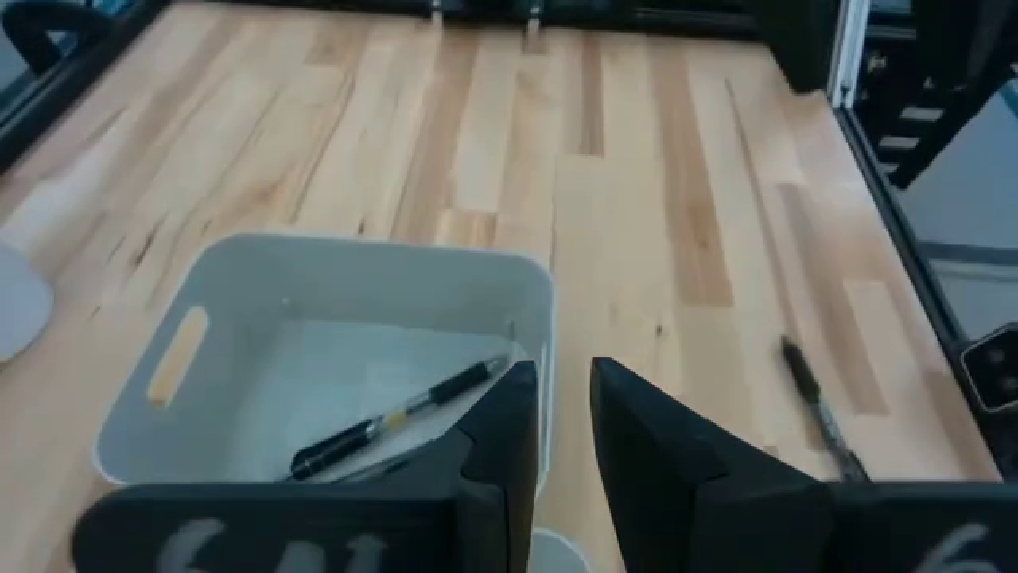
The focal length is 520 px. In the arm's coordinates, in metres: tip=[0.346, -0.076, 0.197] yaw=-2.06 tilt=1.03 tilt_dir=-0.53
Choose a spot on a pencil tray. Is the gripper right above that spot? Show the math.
Pencil tray: pixel (315, 327)
Where the gripper would land: below the image
Offset right in the image ≈ -0.131 m
Offset up in the image ≈ 0.143 m
Image right, in the arm's axes = (cos(yaw), sin(yaw)) = (cos(-2.06), sin(-2.06)) = (-0.470, -0.883)
Image up, in the arm's axes = (-sin(yaw), cos(yaw)) = (0.883, -0.470)
Move = offset right × image right + offset up × image up = -0.131 × (-0.470, -0.883) + 0.143 × (0.883, -0.470) = (0.188, 0.048) m
Target = tip + move = (0.346, -0.076) + (0.188, 0.048) = (0.534, -0.028) m
Distance to move = √(0.188² + 0.048²) = 0.194 m
Lined up (within 0.02 m)? 0.194 ≥ 0.02, so no
